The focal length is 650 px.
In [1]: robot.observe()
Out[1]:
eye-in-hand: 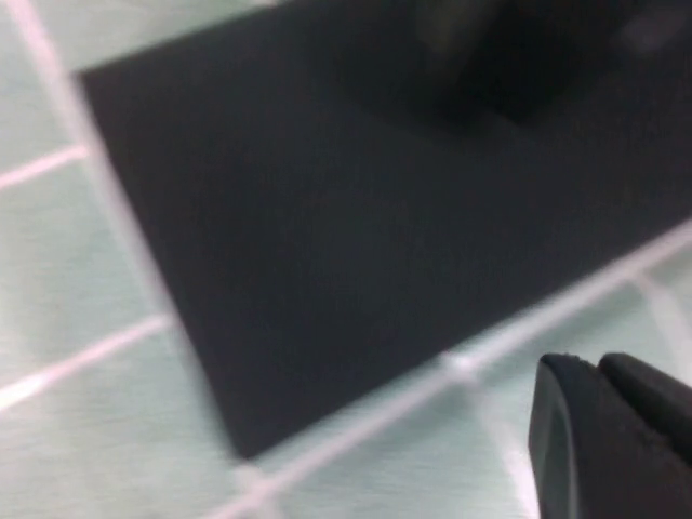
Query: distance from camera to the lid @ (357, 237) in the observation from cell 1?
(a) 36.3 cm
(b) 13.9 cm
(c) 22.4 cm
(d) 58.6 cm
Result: (b) 13.9 cm
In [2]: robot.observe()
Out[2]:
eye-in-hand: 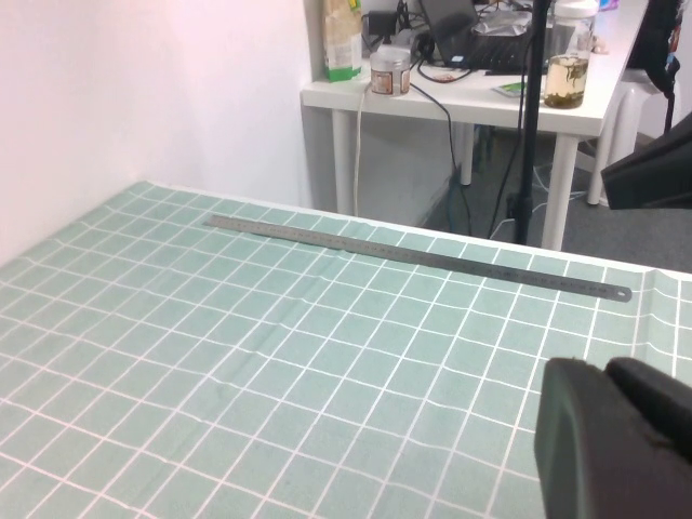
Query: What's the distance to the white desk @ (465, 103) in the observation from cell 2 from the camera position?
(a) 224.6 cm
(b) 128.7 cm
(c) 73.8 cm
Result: (b) 128.7 cm
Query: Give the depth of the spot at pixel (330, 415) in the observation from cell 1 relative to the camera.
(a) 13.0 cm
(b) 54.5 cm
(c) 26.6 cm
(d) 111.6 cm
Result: (a) 13.0 cm
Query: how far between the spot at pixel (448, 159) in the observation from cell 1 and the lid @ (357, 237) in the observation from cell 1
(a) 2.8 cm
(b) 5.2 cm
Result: (a) 2.8 cm
